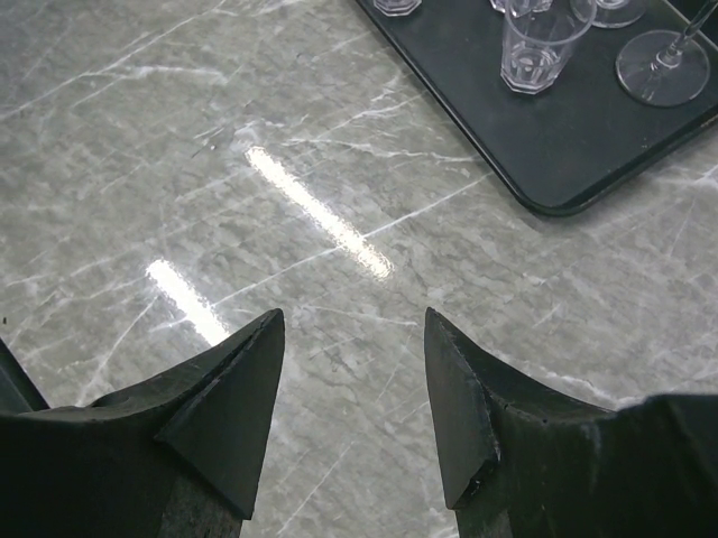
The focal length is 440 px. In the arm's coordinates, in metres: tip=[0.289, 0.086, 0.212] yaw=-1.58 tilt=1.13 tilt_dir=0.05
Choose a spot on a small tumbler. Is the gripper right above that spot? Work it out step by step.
Small tumbler: pixel (544, 47)
Spot straight below the gripper: (393, 355)
Offset right in the picture ~ 0.121 m
Offset up in the picture ~ 0.229 m
Picture right, in the arm's axes = (cos(yaw), sin(yaw)) = (cos(-1.58), sin(-1.58)) = (-0.009, -1.000)
Picture up, in the arm's axes = (-sin(yaw), cos(yaw)) = (1.000, -0.009)
Move = offset right * picture right + offset up * picture up = 0.121 * (-0.009, -1.000) + 0.229 * (1.000, -0.009) = (0.228, -0.123) m
Target = tip + move = (0.289, 0.086) + (0.228, -0.123) = (0.517, -0.037) m
Distance to move = sqrt(0.228**2 + (-0.123)**2) = 0.259 m
Lined up (within 0.02 m)? 0.259 >= 0.02, so no
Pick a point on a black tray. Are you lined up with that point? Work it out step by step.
Black tray: pixel (564, 145)
Spot straight below the gripper: (393, 355)
Offset right in the picture ~ 0.144 m
Offset up in the picture ~ 0.171 m
Picture right, in the arm's axes = (cos(yaw), sin(yaw)) = (cos(-1.58), sin(-1.58)) = (-0.009, -1.000)
Picture up, in the arm's axes = (-sin(yaw), cos(yaw)) = (1.000, -0.009)
Move = offset right * picture right + offset up * picture up = 0.144 * (-0.009, -1.000) + 0.171 * (1.000, -0.009) = (0.170, -0.146) m
Target = tip + move = (0.289, 0.086) + (0.170, -0.146) = (0.459, -0.060) m
Distance to move = sqrt(0.170**2 + (-0.146)**2) = 0.224 m
Lined up (within 0.02 m)? 0.224 >= 0.02, so no
